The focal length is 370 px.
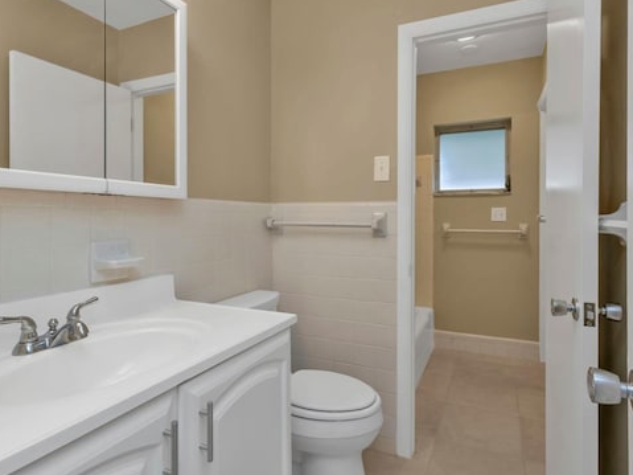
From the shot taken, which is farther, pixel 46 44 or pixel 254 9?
pixel 254 9

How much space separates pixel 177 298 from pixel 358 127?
3.88ft

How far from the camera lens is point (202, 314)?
4.10 feet

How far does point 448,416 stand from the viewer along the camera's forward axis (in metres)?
2.19

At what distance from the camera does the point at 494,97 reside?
305 cm

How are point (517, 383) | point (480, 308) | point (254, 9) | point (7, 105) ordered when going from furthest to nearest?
point (480, 308), point (517, 383), point (254, 9), point (7, 105)

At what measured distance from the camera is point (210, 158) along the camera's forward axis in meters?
1.69

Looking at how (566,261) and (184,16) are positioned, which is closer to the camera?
(566,261)

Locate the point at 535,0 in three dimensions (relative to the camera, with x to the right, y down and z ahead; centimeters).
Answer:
(93, -100, 153)

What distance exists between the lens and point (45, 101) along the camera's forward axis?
3.52 feet

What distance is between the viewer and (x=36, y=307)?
1.02 m

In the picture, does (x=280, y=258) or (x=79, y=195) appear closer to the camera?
(x=79, y=195)

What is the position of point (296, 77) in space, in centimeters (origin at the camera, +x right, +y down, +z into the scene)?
(-10, -88, 205)

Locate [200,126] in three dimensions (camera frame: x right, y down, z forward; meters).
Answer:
(-0.50, -0.49, 1.64)

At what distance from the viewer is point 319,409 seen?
4.59 feet

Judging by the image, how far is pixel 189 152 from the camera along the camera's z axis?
158 centimetres

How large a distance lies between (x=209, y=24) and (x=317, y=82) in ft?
1.95

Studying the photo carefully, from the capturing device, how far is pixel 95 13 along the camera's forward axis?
47.3 inches

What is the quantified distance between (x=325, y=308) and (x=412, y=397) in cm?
62

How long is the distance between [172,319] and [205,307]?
16cm

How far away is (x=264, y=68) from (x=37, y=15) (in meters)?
1.17

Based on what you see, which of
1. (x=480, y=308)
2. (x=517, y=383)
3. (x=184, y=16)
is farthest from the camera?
(x=480, y=308)

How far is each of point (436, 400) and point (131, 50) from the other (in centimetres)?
246
